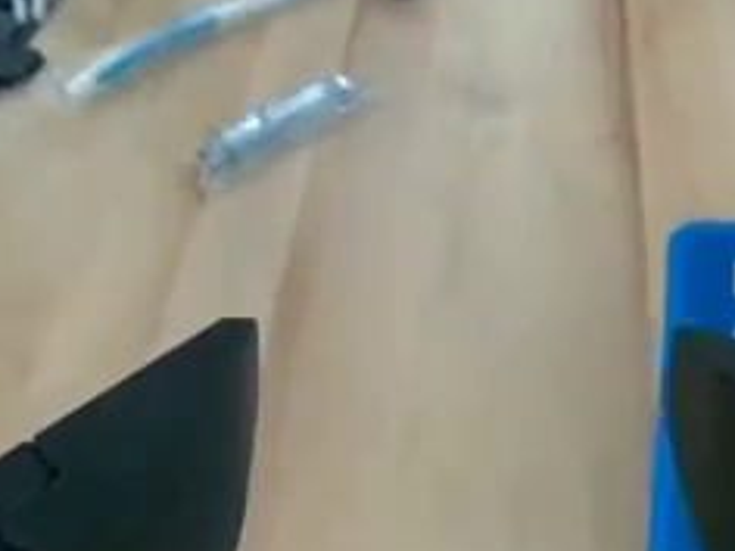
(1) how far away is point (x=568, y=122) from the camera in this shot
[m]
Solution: 0.421 m.
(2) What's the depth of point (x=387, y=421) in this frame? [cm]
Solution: 34.1 cm.
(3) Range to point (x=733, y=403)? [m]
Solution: 0.089 m.
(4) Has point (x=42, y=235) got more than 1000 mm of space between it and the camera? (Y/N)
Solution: N.
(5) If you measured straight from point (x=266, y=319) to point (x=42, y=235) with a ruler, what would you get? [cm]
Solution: 12.9 cm.
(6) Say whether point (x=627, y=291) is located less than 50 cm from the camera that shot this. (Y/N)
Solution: Y.
